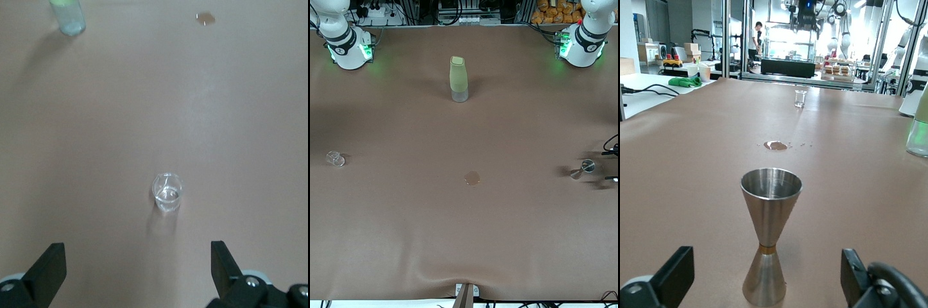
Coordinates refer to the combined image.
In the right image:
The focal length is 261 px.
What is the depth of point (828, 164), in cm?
54.4
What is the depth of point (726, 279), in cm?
25.4
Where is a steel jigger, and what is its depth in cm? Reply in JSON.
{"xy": [770, 235], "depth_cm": 20.8}
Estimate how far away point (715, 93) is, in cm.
121.0
